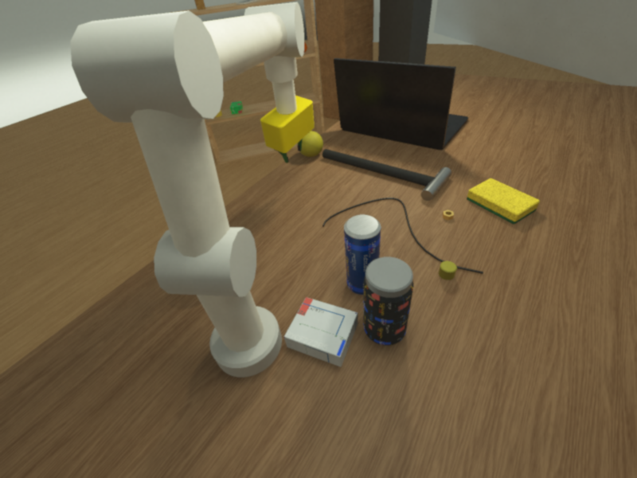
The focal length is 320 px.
Query: The box at pixel x=322, y=331 or the sponge at pixel x=502, y=201: which one is nearer the camera?
Result: The box.
Query: For this image, is the cylinder at pixel x=447, y=270 less than 70 centimetres away from the camera?
Result: Yep.
Query: What's the z-distance of the spot at pixel x=119, y=205 from the camera?
Result: 203.4 centimetres.
Query: The box at pixel x=322, y=331 is how far from the sponge at pixel x=502, y=201?
Result: 45.7 centimetres.
Query: Report the depth value at the laptop at pixel x=397, y=101.
Result: 83.5 centimetres.
Query: Determine the distance from the cylinder at pixel x=447, y=270 to the laptop at pixel x=397, y=101.
Result: 52.0 centimetres.
